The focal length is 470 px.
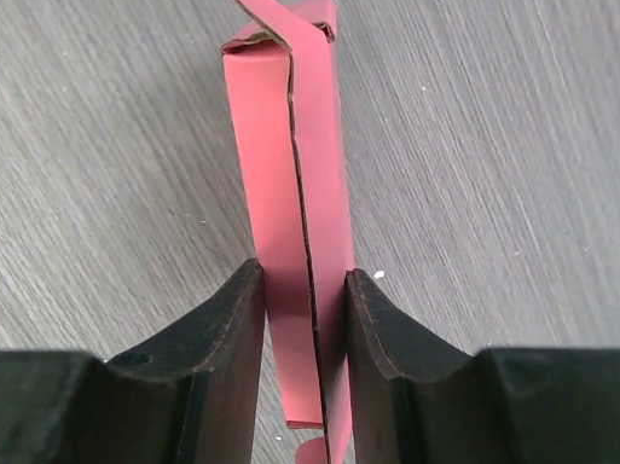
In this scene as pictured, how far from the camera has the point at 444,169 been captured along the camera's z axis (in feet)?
0.800

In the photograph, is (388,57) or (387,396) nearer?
(387,396)

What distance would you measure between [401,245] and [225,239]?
0.090 metres

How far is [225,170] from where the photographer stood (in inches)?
8.40

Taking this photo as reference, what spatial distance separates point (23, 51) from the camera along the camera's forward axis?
18.5 cm

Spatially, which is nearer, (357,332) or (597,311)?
(357,332)

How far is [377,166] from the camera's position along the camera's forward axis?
23.3cm

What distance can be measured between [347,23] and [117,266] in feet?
0.499

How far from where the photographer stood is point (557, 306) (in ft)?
0.911

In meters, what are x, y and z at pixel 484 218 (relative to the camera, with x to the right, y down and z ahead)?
(0.094, -0.008, 0.254)

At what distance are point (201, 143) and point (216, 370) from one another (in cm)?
15.6

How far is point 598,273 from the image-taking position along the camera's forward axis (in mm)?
283

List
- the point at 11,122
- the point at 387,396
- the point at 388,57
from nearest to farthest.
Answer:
the point at 387,396 < the point at 11,122 < the point at 388,57

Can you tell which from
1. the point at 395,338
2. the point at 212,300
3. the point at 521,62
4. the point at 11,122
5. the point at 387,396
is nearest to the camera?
the point at 387,396

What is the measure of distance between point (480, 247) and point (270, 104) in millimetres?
182

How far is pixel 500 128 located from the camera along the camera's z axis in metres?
0.249

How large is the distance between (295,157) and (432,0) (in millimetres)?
164

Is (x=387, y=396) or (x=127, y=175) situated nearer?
(x=387, y=396)

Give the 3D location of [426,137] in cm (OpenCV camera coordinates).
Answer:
(5.9, -4.8, 23.8)

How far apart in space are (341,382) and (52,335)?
0.137 meters

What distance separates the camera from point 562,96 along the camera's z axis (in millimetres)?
257

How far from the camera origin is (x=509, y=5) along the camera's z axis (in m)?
0.240

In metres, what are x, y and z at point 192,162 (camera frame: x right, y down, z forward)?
(-0.052, -0.031, 0.209)
